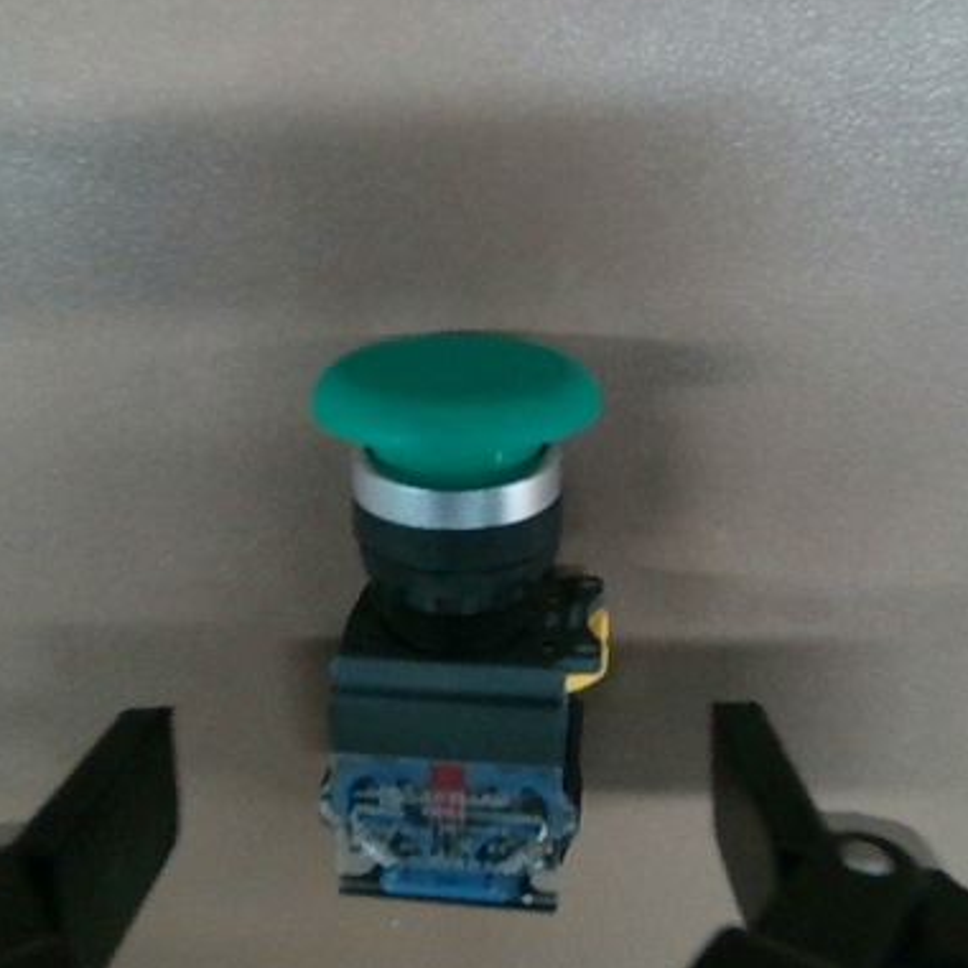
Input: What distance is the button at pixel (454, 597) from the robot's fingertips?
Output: 0.044 m
